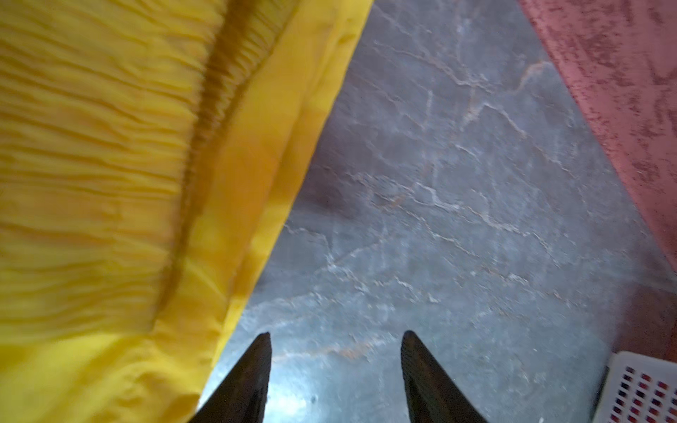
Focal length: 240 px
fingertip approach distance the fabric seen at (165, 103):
1.5 cm
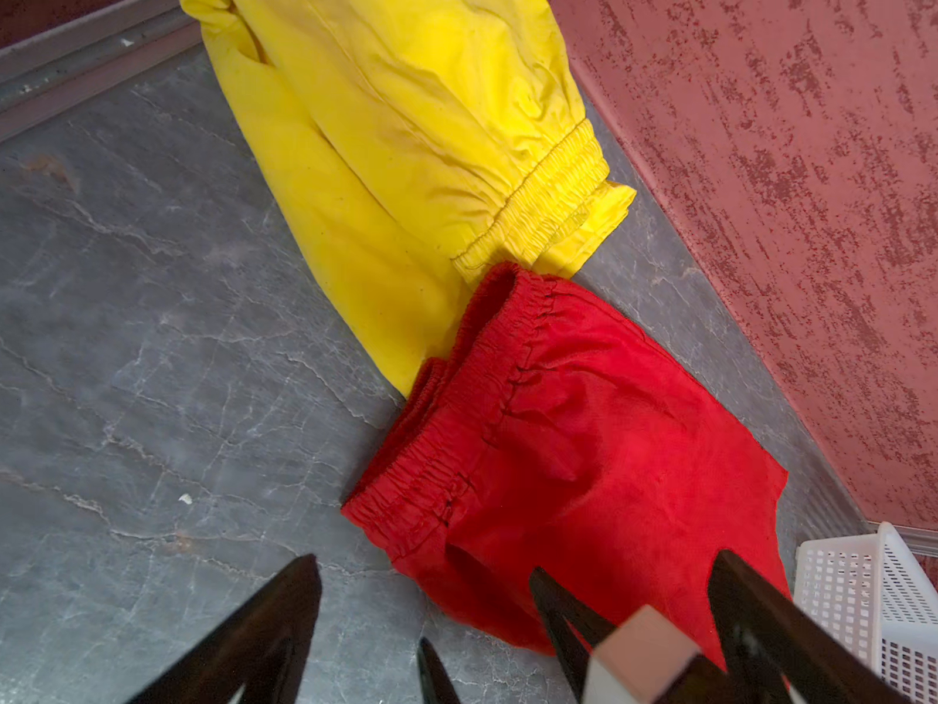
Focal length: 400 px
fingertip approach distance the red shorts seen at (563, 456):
17.5 cm
